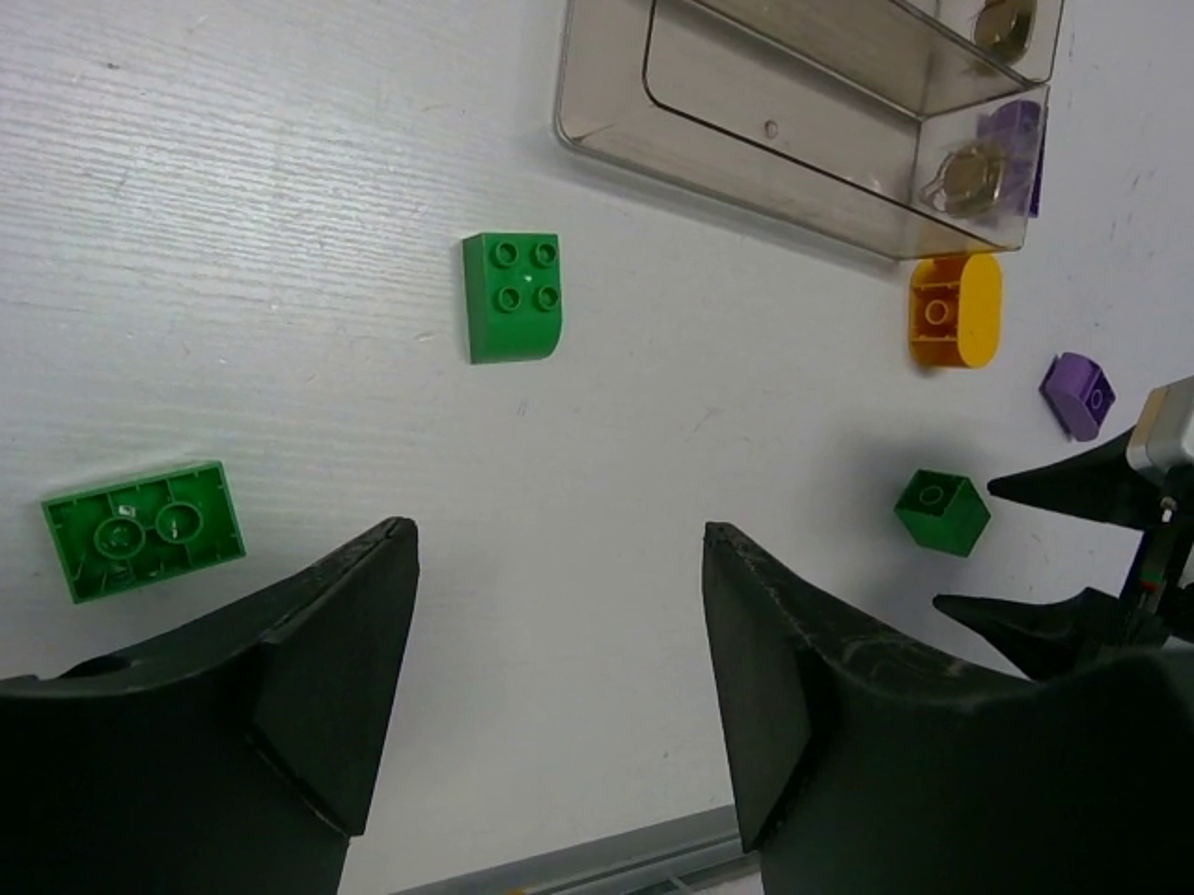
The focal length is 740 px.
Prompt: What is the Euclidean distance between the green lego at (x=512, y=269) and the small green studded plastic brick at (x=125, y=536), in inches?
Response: Looks like 6.0 in.

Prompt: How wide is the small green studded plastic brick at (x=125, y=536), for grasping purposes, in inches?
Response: About 1.2 in across.

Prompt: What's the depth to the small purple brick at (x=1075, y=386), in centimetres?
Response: Approximately 48.5 cm.

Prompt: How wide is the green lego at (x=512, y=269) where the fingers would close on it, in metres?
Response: It measures about 0.035 m.

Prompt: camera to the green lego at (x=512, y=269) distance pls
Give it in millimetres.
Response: Roughly 269 mm from the viewpoint.

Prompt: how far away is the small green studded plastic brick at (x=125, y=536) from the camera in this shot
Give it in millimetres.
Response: 217 mm, roughly.

